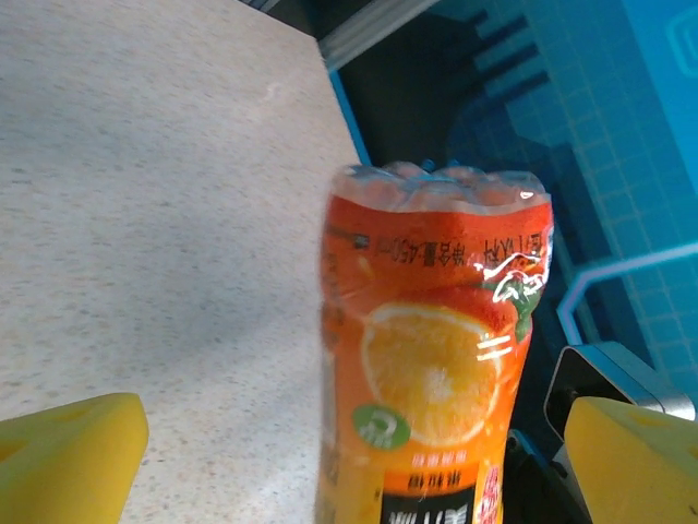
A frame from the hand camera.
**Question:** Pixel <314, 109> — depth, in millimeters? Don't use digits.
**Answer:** six hundred thirty-eight millimetres

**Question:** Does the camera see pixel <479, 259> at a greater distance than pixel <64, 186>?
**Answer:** no

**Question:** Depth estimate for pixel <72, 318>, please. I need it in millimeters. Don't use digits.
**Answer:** two hundred eighty-six millimetres

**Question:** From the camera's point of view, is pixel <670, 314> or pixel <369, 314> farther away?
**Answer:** pixel <670, 314>

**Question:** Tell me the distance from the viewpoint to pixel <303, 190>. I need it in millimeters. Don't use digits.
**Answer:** five hundred fifty-two millimetres

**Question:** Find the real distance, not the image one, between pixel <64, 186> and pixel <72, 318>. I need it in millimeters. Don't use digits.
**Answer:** ninety-nine millimetres

